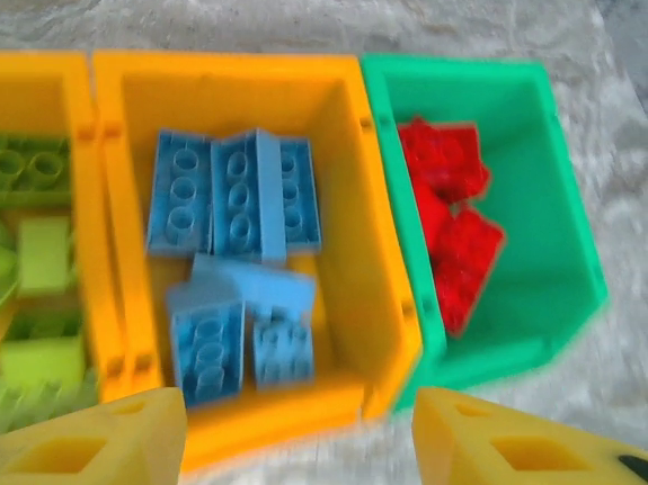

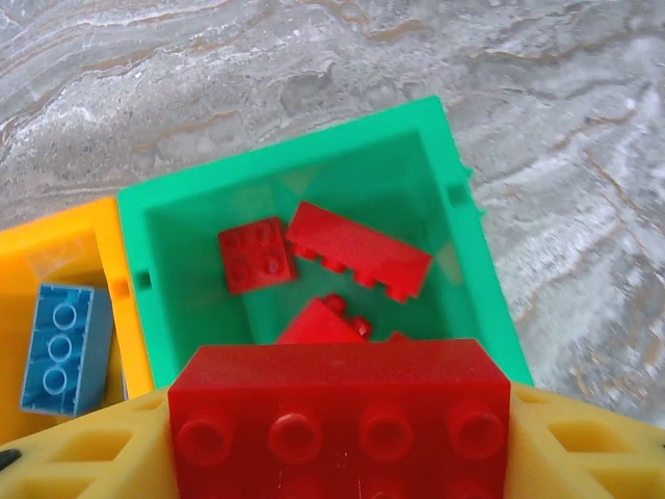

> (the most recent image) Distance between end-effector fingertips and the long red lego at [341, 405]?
2.8 centimetres
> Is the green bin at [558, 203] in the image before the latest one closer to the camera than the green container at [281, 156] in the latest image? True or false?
false
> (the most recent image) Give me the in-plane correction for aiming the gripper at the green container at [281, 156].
left by 1.9 centimetres / up by 4.1 centimetres
